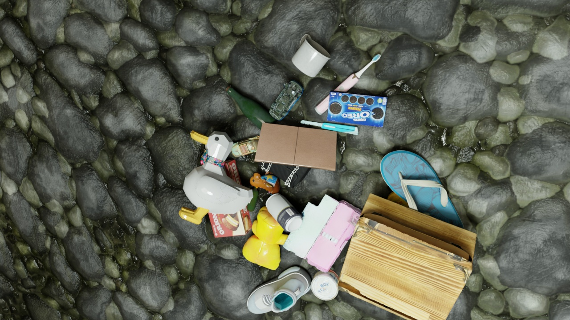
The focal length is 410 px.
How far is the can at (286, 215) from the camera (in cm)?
119.4
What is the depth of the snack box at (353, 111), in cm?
108.0
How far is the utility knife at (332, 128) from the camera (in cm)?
114.1
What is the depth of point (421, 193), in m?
1.027
